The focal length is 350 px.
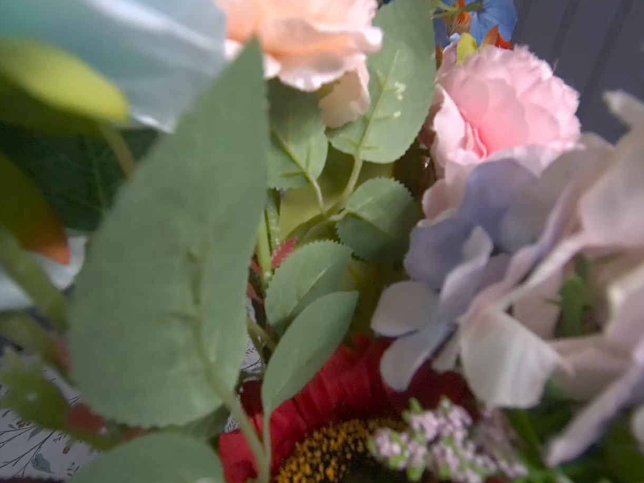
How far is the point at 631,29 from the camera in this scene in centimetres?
47.6

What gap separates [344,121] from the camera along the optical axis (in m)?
0.117

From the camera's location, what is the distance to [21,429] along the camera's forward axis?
36.9cm

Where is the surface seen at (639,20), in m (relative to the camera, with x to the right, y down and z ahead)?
(0.384, -0.250, 0.470)

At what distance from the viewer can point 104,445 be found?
0.229ft

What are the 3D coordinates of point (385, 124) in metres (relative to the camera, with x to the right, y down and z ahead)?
(0.021, -0.037, 0.125)

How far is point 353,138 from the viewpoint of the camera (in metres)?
0.121

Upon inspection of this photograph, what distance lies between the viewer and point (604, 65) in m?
0.498

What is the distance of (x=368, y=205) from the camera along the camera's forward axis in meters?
0.126

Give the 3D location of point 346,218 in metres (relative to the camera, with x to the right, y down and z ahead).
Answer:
(0.008, -0.007, 0.126)

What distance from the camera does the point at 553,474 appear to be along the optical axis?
0.216 feet

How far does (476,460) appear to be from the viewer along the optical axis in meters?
0.070
